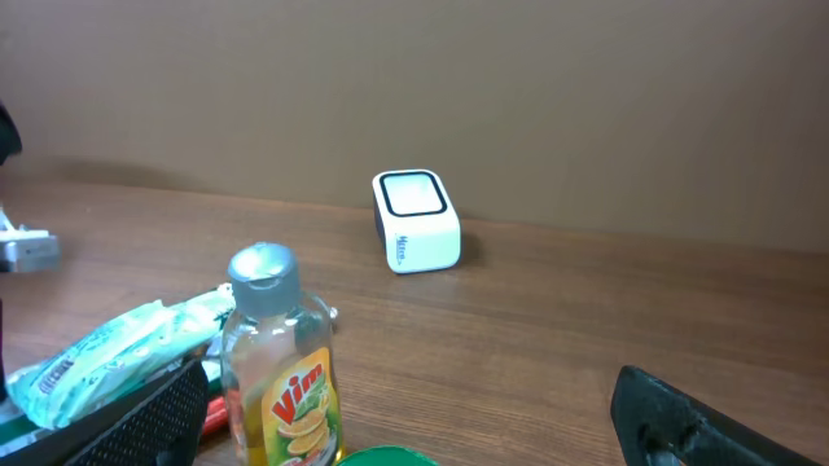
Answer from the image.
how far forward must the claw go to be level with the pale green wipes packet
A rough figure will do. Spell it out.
one hundred fifty-four millimetres
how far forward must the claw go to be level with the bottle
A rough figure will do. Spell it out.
eighty-two millimetres
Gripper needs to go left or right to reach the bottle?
left
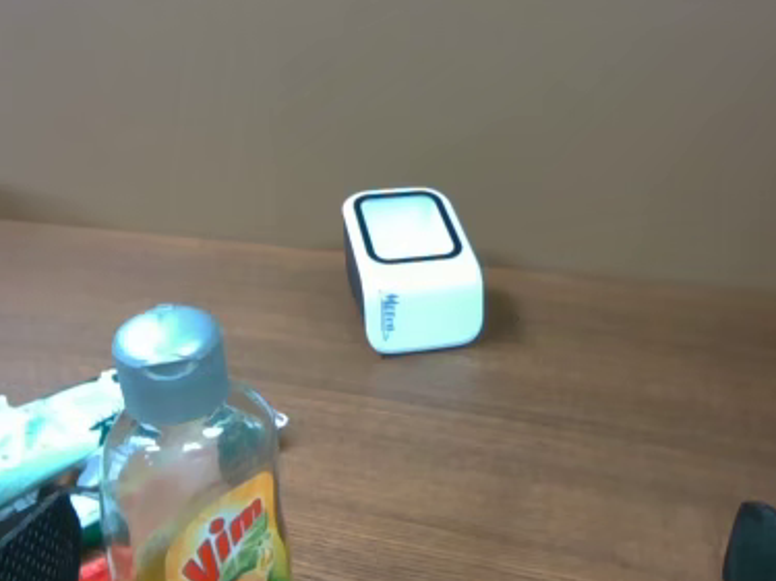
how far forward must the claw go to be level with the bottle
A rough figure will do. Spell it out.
eighty-four millimetres
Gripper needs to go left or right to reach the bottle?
left
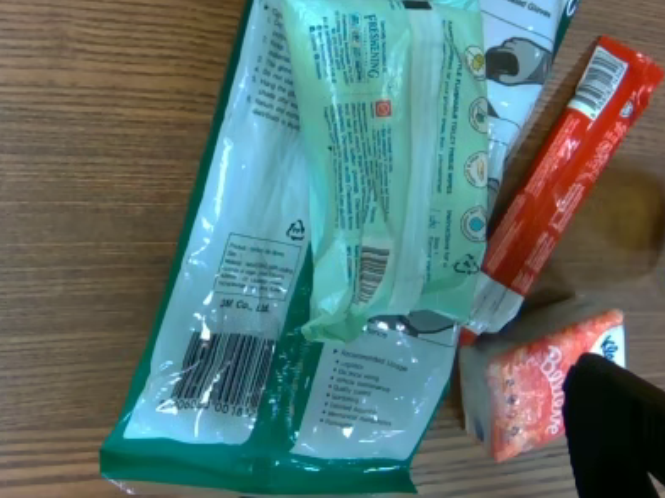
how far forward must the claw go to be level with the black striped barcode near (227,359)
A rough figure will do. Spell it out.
eighty-seven millimetres
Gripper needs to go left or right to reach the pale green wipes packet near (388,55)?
right
